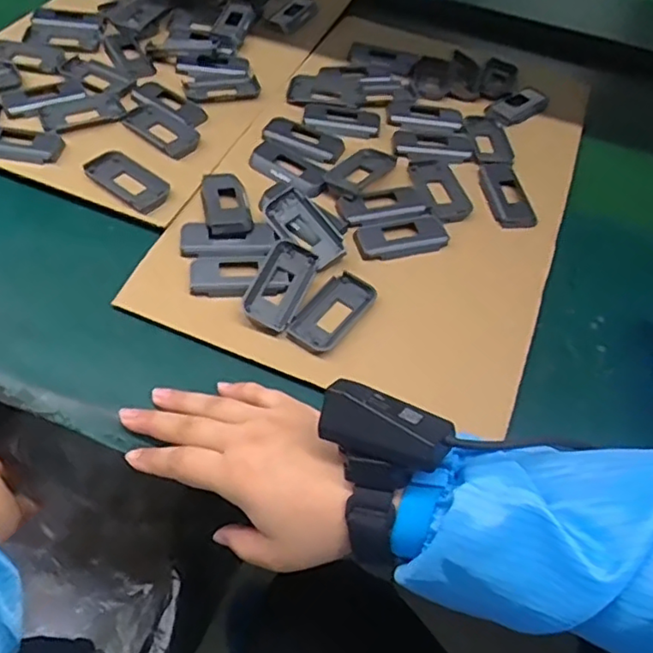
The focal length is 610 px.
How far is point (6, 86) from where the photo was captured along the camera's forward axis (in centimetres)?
57.0

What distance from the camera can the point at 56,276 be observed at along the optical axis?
0.47 metres

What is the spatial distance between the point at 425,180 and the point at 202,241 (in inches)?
8.50

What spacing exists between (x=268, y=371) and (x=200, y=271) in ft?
0.33

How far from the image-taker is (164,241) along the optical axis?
0.48 meters

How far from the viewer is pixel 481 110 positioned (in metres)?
0.65

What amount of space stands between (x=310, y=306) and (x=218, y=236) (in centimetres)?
9.5

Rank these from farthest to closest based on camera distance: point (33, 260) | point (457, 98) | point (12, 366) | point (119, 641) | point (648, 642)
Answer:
point (457, 98) → point (119, 641) → point (33, 260) → point (12, 366) → point (648, 642)

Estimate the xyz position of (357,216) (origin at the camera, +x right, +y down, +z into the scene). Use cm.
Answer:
(2.6, -9.2, 52.0)

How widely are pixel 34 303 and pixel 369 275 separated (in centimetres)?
25.8

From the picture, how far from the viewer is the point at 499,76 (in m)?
0.70

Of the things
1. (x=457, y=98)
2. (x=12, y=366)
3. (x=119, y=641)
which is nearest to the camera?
(x=12, y=366)

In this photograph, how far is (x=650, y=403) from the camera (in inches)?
17.81

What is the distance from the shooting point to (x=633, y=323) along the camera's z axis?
48.8cm

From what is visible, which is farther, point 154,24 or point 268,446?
point 154,24

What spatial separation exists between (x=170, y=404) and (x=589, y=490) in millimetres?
254

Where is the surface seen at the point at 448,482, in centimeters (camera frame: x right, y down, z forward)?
(6.5, 8.4, 32.8)

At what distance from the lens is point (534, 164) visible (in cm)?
57.1

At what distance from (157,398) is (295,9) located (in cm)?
53.2

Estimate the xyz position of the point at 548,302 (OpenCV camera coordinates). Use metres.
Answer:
(0.172, -0.018, 0.489)

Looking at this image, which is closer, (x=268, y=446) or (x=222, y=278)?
(x=268, y=446)

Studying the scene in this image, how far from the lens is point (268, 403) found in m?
0.40

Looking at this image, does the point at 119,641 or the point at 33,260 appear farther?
the point at 119,641
